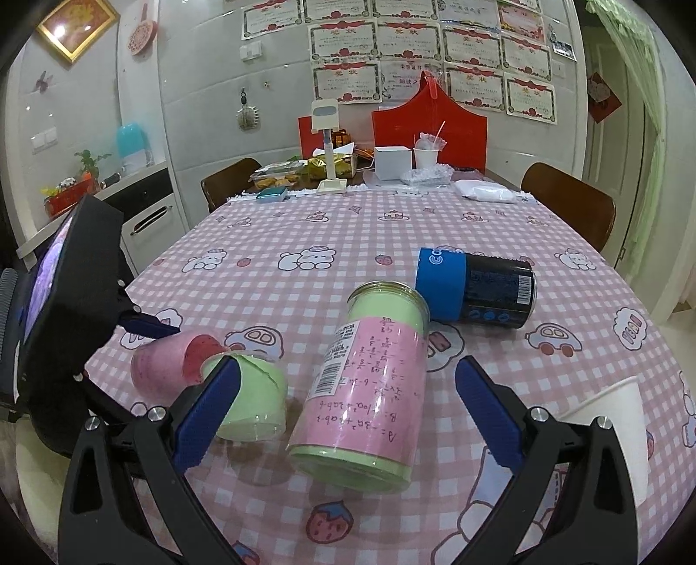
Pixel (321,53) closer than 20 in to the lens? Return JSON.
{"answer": false}
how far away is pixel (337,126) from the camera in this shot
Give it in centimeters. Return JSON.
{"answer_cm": 55.0}
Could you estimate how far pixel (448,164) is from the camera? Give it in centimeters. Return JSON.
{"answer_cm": 85.0}
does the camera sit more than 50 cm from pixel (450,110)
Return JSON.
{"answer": true}
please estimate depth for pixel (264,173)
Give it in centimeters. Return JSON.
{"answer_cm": 71.1}
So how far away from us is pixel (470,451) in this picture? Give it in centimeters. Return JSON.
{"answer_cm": 14.2}
